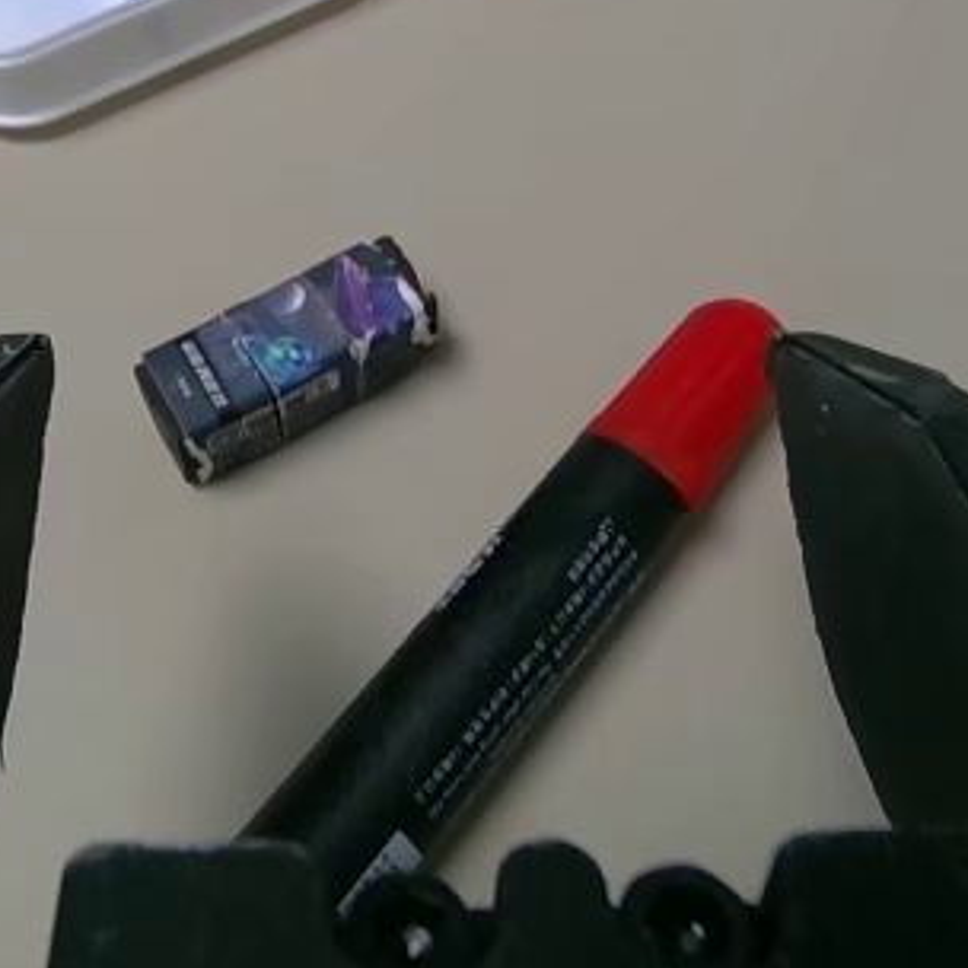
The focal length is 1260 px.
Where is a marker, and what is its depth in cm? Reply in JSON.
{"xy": [539, 584], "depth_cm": 14.8}
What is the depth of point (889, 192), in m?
0.193
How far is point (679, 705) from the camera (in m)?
0.155
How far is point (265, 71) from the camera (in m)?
0.211
